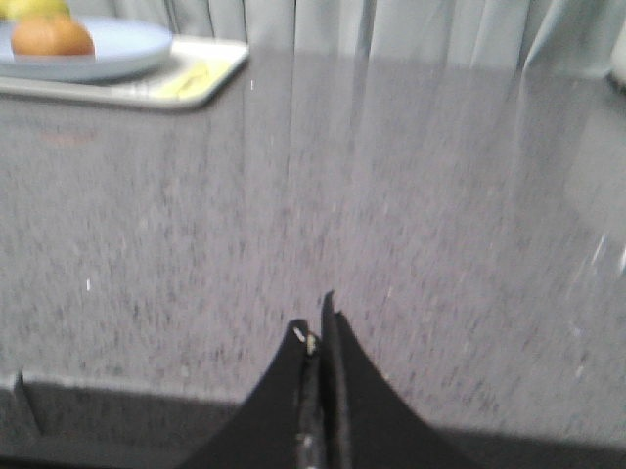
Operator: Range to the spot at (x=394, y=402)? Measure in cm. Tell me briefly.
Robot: The spot at (x=394, y=402) sits 8 centimeters from the camera.
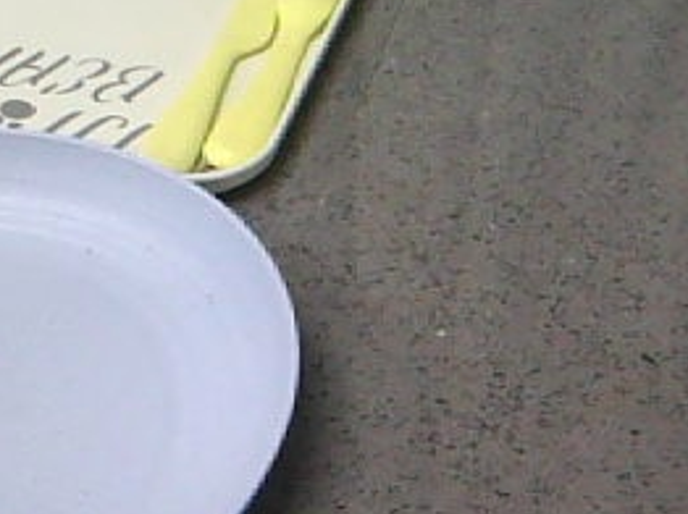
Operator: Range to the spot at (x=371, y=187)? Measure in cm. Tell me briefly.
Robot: The spot at (x=371, y=187) sits 48 centimeters from the camera.
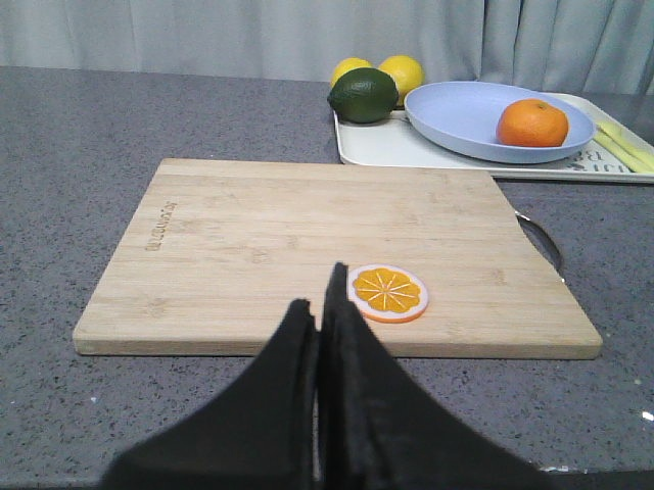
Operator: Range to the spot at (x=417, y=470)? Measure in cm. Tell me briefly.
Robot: The spot at (x=417, y=470) sits 6 centimeters from the camera.
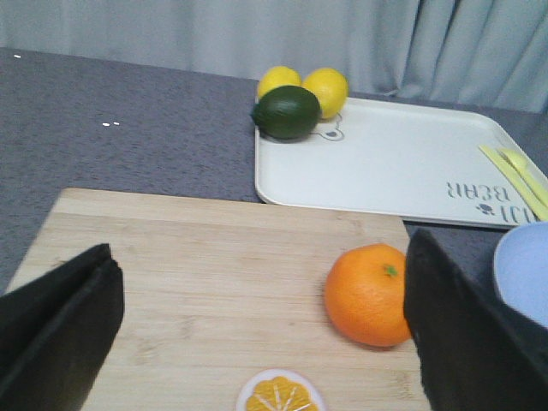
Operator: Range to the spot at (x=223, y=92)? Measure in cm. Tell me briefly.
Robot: The spot at (x=223, y=92) sits 63 centimeters from the camera.
